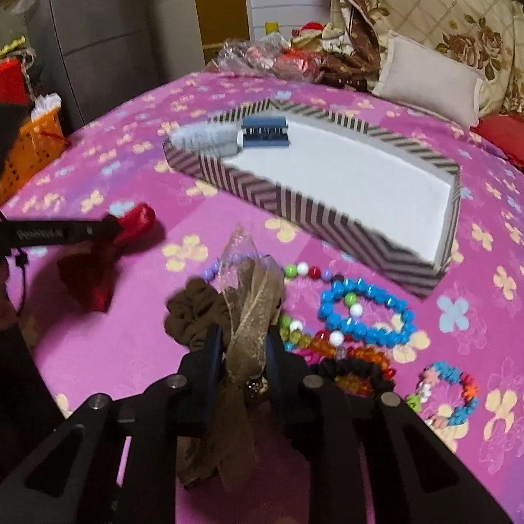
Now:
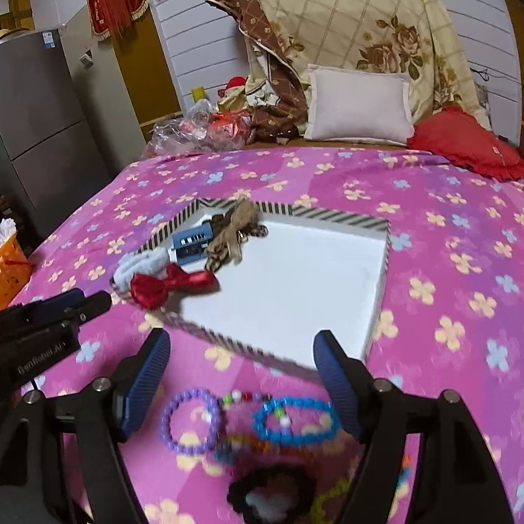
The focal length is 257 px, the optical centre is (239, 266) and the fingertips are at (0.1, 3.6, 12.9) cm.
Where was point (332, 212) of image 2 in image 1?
[408, 141]
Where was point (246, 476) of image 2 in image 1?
[310, 366]
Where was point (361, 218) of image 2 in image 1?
[434, 155]
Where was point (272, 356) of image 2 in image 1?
[350, 220]
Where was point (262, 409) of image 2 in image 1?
[332, 290]
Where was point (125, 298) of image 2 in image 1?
[176, 163]
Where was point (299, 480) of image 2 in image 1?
[375, 382]
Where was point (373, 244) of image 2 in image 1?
[439, 183]
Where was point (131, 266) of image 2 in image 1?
[194, 129]
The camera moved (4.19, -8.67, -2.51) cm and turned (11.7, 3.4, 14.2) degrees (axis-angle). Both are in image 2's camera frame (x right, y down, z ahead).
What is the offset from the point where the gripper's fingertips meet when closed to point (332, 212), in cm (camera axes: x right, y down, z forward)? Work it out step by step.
In image 1: (408, 141)
Lens distortion: too large to triangulate
Estimated depth ≈ 33.4 cm
Right of the camera ≈ 13.0 cm
Down from the camera ≈ -7.4 cm
From the fingertips = (right, down, depth) - fingertips = (13.0, -7.4, 33.4) - (0.1, 3.6, 12.9) = (12.9, -11.0, 20.5) cm
If I closed now, would that point be between the fingertips? no
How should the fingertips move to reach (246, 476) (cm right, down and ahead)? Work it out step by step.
In image 1: (310, 366)
Lens distortion: large, but it has little effect on this depth
With the camera's turn undone = (310, 366) rotated by (-11.7, -3.4, -14.2) degrees = (331, 408)
Disparity in x = 331 - 246 = 85 px
Pixels from centre = 331 - 239 = 92 px
Depth = (focal length × move right - pixels from centre × move ahead) / disparity = (257 × 4.19 - 92 × (-2.51)) / 85 = (1076.83 - (-230.92)) / 85 = 1307.75 / 85 = 15.4 cm
Right of the camera ≈ 0.6 cm
Down from the camera ≈ 16.8 cm
From the fingertips = (right, down, depth) - fingertips = (0.6, 16.8, 15.4) - (0.1, 3.6, 12.9) = (0.5, 13.2, 2.5) cm
If I closed now, would that point be between the fingertips? no
